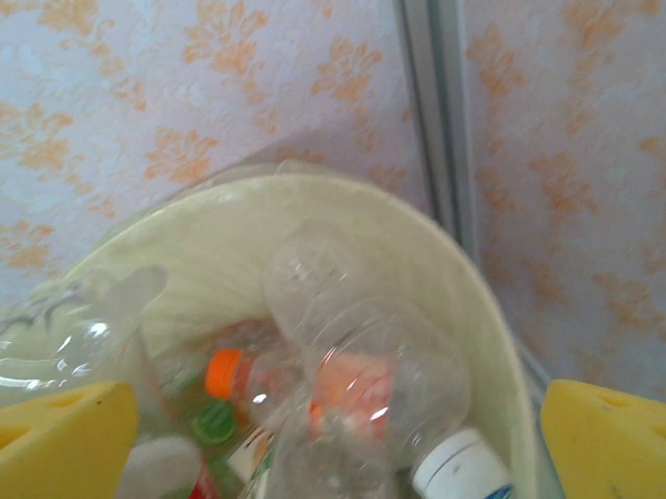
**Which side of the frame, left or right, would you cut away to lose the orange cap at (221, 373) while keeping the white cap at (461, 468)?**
Left

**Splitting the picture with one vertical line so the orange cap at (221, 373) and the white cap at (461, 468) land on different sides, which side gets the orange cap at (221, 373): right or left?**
Left

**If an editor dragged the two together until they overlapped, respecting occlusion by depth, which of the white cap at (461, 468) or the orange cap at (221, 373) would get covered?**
The orange cap

